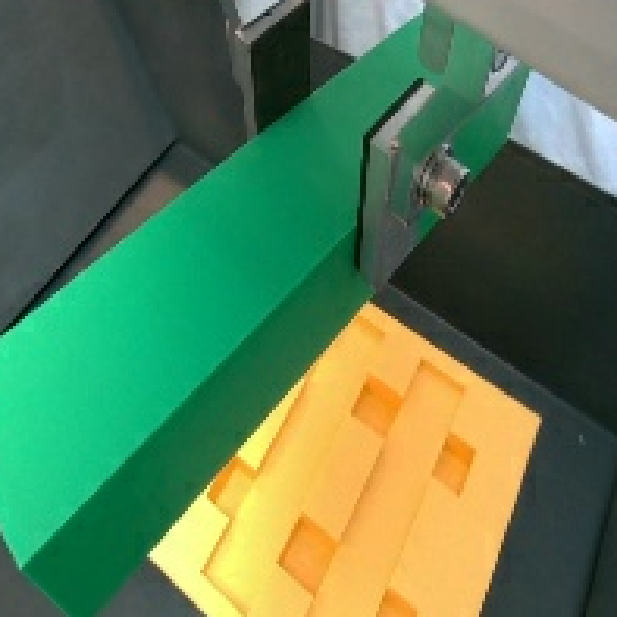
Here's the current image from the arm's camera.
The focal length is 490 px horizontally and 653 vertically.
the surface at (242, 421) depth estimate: 0.119 m
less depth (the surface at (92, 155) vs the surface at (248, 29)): the surface at (248, 29)
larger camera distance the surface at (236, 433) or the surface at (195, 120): the surface at (195, 120)
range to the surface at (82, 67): 0.530 m
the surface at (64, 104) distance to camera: 0.518 m
